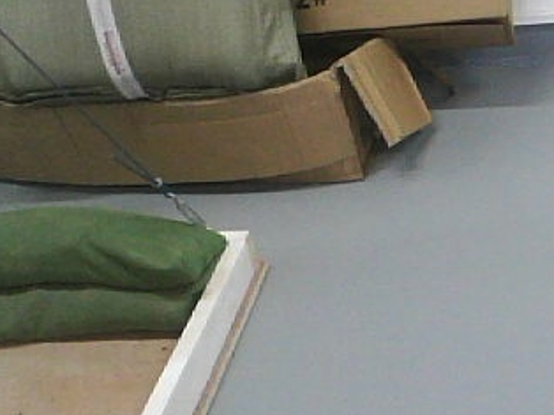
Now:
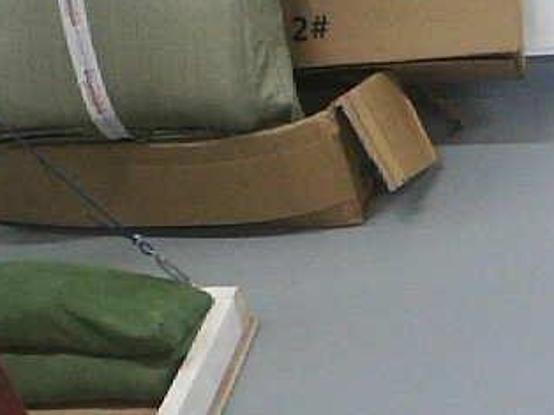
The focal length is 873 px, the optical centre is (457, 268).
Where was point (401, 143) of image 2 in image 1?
[398, 104]
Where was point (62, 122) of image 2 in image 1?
[83, 82]
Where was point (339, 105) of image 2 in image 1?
[340, 65]
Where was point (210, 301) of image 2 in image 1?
[225, 242]
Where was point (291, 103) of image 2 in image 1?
[296, 63]
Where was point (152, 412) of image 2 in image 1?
[174, 339]
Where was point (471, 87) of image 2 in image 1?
[463, 55]
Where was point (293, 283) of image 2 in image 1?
[299, 231]
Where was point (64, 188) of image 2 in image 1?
[83, 146]
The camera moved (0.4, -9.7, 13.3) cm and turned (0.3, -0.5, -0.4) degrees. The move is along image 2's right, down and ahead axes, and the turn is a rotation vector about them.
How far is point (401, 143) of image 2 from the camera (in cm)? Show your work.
In image 1: (398, 104)
Lens distortion: small
With the camera's turn undone = (398, 104) rotated by (-0.3, 0.5, 0.4) degrees = (407, 108)
Parallax in y = 108 - 143 = -35 px
Pixels from centre = 108 - 268 = -160 px
Depth = (focal length * move down - pixels from centre * move ahead) / parallax = (873 * (-9.7) - (-160) * 13.3) / (-35) = (-8468.1 - (-2128)) / (-35) = -6340.1 / (-35) = 181.1 cm
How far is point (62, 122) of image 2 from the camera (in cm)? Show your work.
In image 1: (83, 82)
Lens distortion: small
With the camera's turn undone = (83, 82) rotated by (-0.3, 0.5, 0.4) degrees = (94, 85)
Parallax in y = 85 - 122 = -37 px
Pixels from centre = 85 - 268 = -183 px
Depth = (focal length * move down - pixels from centre * move ahead) / parallax = (873 * (-9.7) - (-183) * 13.3) / (-37) = (-8468.1 - (-2433.9)) / (-37) = -6034.2 / (-37) = 163.1 cm
